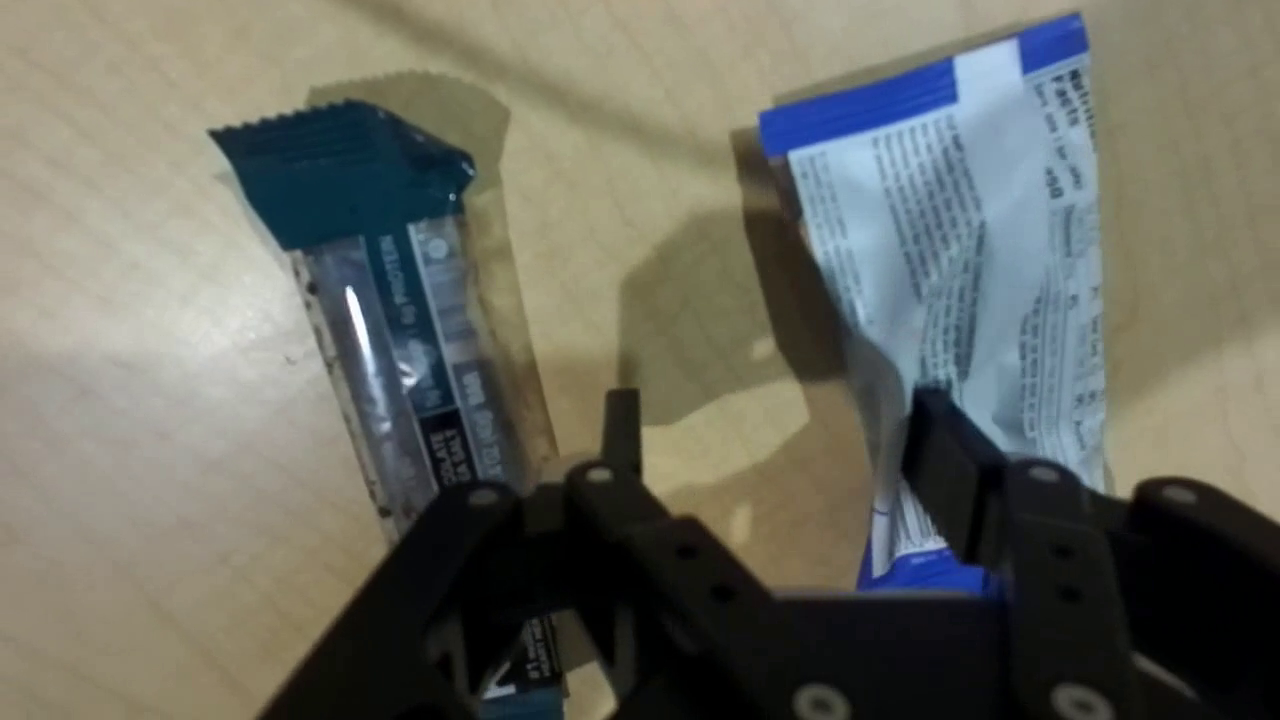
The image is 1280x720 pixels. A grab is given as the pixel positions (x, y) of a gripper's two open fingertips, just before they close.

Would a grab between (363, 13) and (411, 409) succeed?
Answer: No

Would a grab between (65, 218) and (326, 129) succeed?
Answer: No

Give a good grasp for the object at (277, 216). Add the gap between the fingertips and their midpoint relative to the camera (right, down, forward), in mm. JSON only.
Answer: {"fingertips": [[286, 349], [535, 290]], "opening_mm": 57, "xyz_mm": [-52, -9, 164]}

